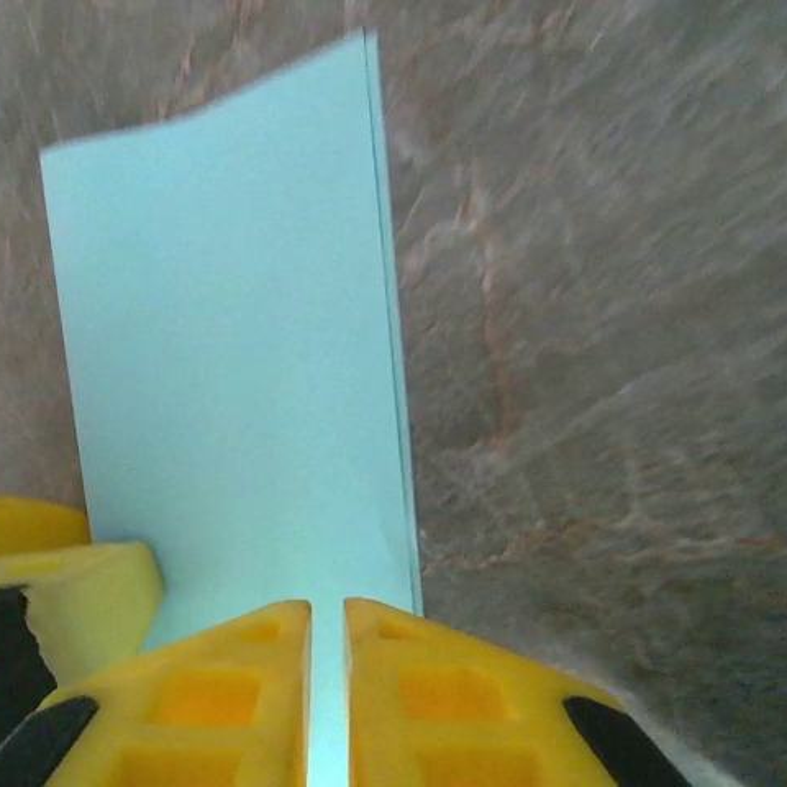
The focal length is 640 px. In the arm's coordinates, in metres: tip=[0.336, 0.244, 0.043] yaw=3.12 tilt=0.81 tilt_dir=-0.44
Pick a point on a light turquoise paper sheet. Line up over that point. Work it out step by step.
Light turquoise paper sheet: pixel (223, 236)
Going straight down, the gripper lands at: (421, 578)
Offset right in the picture ≈ -0.049 m
Offset up in the picture ≈ 0.060 m
Picture right, in the arm's axes = (cos(yaw), sin(yaw)) = (cos(3.12), sin(3.12)) = (-1.000, 0.022)
Picture up, in the arm's axes = (-sin(yaw), cos(yaw)) = (-0.022, -1.000)
Move = offset right * picture right + offset up * picture up = -0.049 * (-1.000, 0.022) + 0.060 * (-0.022, -1.000) = (0.048, -0.061) m
Target = tip + move = (0.336, 0.244) + (0.048, -0.061) = (0.384, 0.183) m
Distance to move = sqrt(0.048^2 + (-0.061)^2) = 0.078 m
Lined up before the move (within 0.02 m)? 0.078 >= 0.02, so no
